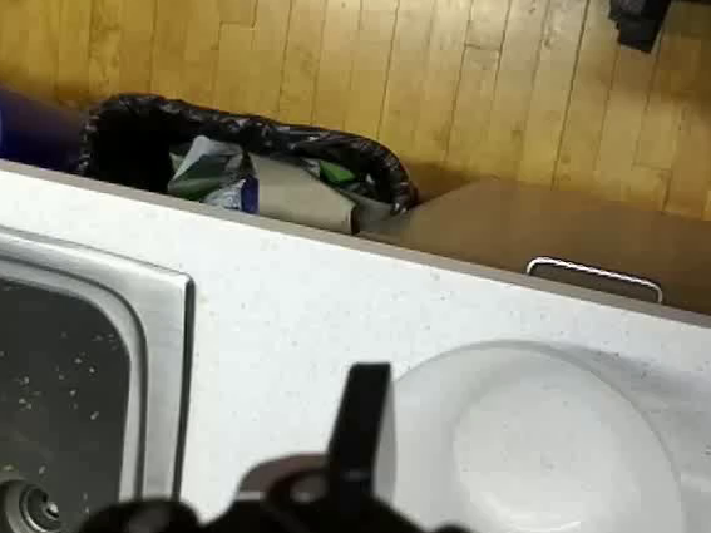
Query: The spot at [309, 271] from the bowl near [534, 464], distance? Round it.
Result: 8 inches
Query: The spot at [588, 353] to the spot at [487, 97], how far? Round it.
Result: 41 inches
Query: how far away is the spot at [188, 425] from the camera in this shot
Round it.
Result: 26 inches
Query: Let me know the depth of the bowl near [534, 464]. Round it.
Result: 23 inches
